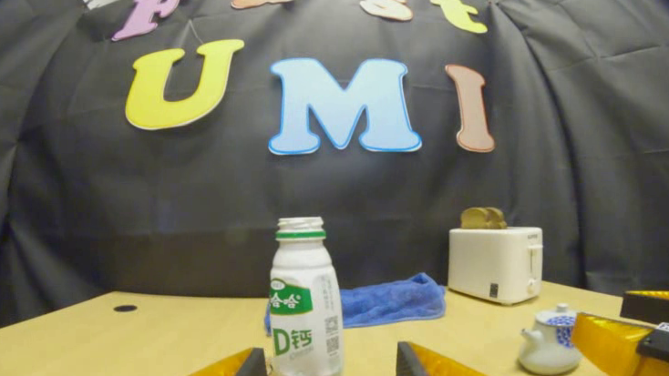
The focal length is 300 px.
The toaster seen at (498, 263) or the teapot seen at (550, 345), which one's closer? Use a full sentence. Comparing the teapot seen at (550, 345) and the toaster seen at (498, 263), the smaller distance from the camera belongs to the teapot.
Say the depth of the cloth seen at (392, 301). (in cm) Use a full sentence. In camera coordinates, the cloth seen at (392, 301) has a depth of 45.8 cm.
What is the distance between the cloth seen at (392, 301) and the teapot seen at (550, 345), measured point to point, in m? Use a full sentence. A straight line from the cloth seen at (392, 301) to the teapot seen at (550, 345) would be 0.297 m long.
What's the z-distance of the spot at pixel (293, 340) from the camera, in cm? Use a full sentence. Seen from the camera, the spot at pixel (293, 340) lies at a depth of 16.7 cm.
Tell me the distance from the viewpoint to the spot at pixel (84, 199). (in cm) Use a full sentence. The z-distance from the camera to the spot at pixel (84, 199) is 55.1 cm.
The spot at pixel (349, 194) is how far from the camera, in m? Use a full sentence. The z-distance from the camera to the spot at pixel (349, 194) is 0.643 m.
